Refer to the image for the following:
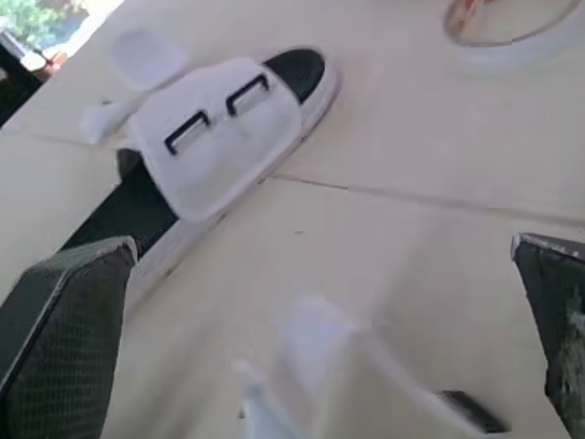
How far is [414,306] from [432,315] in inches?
0.41

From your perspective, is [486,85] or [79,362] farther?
[486,85]

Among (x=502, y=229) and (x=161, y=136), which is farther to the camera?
(x=161, y=136)

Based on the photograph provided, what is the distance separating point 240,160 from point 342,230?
8.9cm

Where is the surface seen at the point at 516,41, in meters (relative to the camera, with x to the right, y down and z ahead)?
(0.127, -0.101, 0.324)

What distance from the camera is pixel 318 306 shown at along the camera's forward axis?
0.947 feet

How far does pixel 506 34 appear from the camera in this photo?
350 mm

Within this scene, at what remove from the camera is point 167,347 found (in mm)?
324

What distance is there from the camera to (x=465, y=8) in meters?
0.39

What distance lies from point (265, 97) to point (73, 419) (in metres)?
0.30

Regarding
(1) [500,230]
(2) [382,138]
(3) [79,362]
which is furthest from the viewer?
(2) [382,138]

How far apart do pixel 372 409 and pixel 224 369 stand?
8.7cm

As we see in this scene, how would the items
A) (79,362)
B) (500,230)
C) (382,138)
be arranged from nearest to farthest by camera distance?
(79,362) < (500,230) < (382,138)

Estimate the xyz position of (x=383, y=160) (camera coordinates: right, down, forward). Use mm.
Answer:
(53, -35, 334)

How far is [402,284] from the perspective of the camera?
0.27 m

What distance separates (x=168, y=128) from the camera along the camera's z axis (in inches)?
13.74

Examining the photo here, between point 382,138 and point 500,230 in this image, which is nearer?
point 500,230

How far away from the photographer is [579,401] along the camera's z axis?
3.19 inches

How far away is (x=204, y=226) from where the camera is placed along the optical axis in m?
0.37

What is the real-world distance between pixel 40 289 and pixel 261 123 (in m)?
0.30

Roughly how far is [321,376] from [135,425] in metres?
0.11

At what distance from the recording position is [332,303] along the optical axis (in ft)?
0.93

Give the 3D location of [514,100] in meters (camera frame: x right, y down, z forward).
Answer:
(0.121, -0.065, 0.313)
